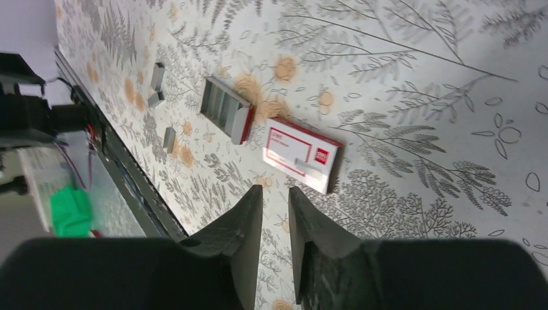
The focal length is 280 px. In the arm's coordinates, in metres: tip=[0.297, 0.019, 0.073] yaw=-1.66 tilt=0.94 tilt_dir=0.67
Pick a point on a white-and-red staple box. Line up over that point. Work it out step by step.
White-and-red staple box: pixel (299, 152)
Spot straight below the gripper: (345, 165)
Error right in the image ≈ -0.033 m
Error up in the image ≈ 0.007 m
Image right, in the arm's axes = (cos(yaw), sin(yaw)) = (cos(-1.66), sin(-1.66)) = (-0.089, -0.996)
Image up, in the arm's axes = (-sin(yaw), cos(yaw)) = (0.996, -0.089)
Move = error right · image right + error up · image up = -0.033 · (-0.089, -0.996) + 0.007 · (0.996, -0.089) = (0.010, 0.032) m
Target = tip + move = (0.297, 0.019) + (0.010, 0.032) = (0.307, 0.051) m
Distance to move = √(0.010² + 0.032²) = 0.034 m
Lined up before moving (within 0.02 m)? 0.034 ≥ 0.02, so no
